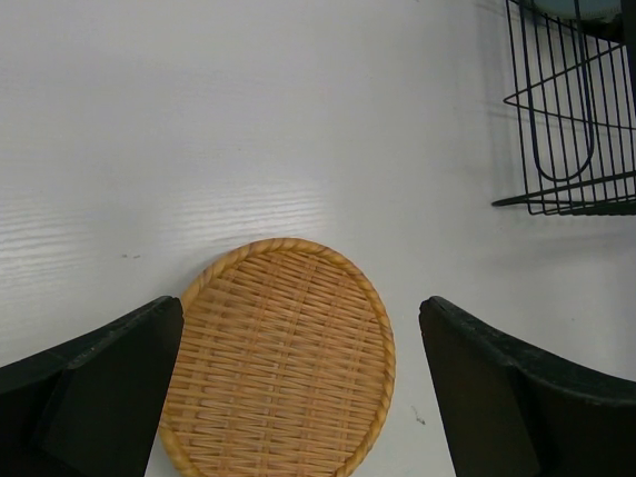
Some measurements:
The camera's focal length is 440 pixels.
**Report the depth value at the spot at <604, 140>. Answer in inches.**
22.3 in.

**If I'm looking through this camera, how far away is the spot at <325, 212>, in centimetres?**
33.2 cm.

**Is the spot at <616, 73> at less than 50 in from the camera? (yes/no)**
Yes.

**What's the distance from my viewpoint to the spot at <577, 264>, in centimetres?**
50.5 cm.

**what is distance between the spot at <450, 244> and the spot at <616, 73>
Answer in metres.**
0.423 m.

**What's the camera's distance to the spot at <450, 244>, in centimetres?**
39.9 cm.

